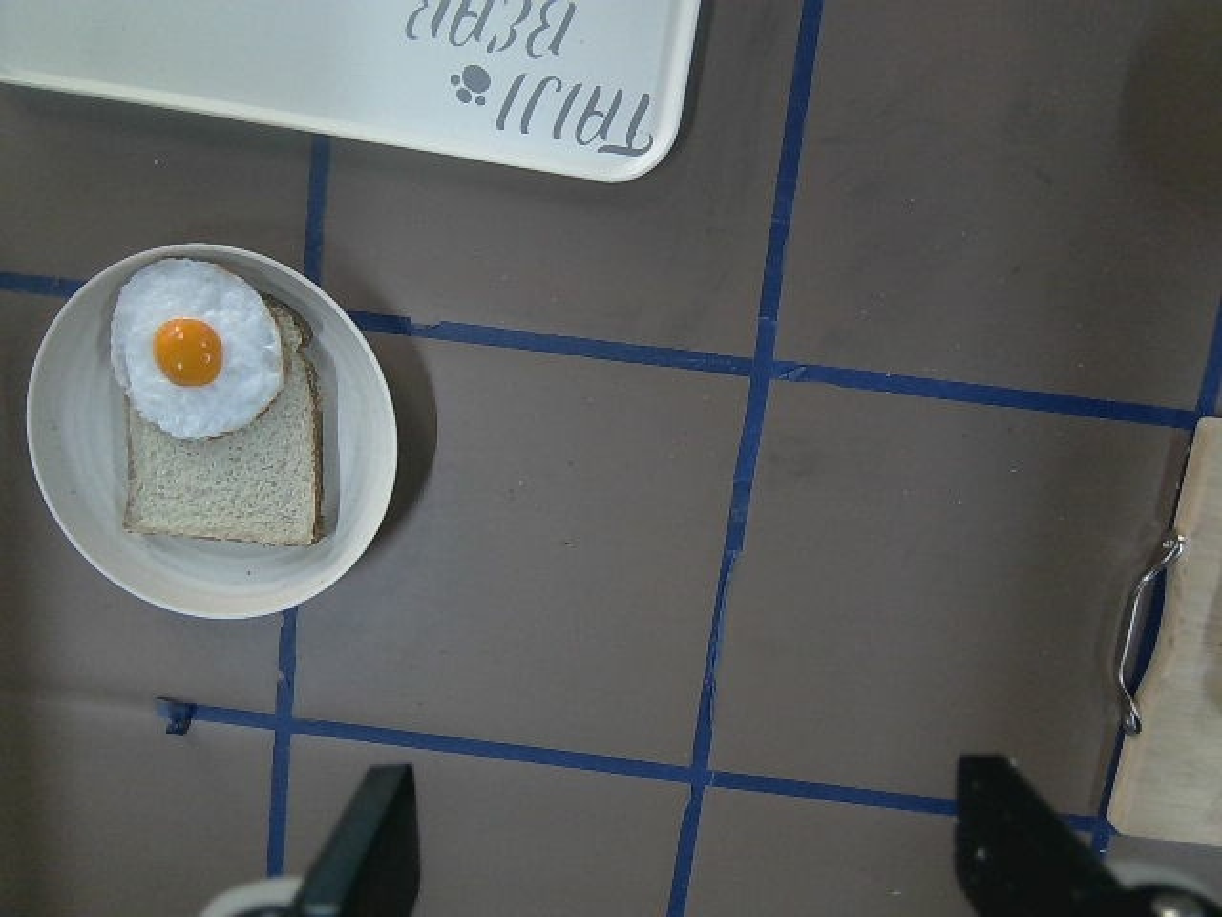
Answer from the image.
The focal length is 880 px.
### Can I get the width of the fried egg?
9.0 cm

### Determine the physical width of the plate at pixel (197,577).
20.0 cm

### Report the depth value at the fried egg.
45.4 cm

